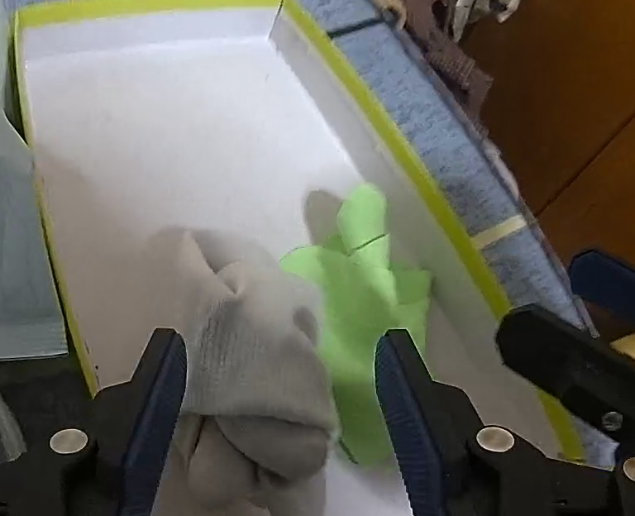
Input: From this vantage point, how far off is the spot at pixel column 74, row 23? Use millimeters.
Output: approximately 209 mm
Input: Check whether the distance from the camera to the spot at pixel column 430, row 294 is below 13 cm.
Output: no
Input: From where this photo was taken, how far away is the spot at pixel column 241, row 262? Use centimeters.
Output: approximately 15.4 cm
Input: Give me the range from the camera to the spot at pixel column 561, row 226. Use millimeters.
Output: approximately 971 mm
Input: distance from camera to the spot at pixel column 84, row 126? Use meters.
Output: approximately 0.207 m
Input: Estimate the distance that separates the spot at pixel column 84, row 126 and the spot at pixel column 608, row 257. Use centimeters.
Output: approximately 22.1 cm
